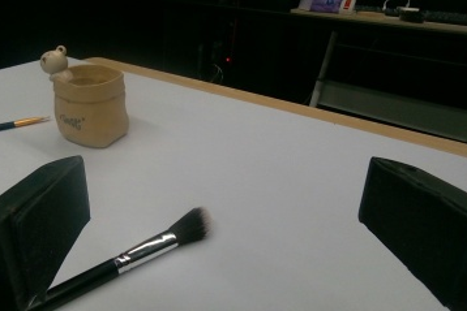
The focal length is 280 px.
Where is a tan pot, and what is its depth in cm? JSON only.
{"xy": [89, 95], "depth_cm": 29.1}
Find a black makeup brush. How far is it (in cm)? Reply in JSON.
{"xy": [187, 230], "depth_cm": 21.3}
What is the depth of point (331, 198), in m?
0.27
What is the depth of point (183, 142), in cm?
34.8
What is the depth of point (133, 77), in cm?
54.1
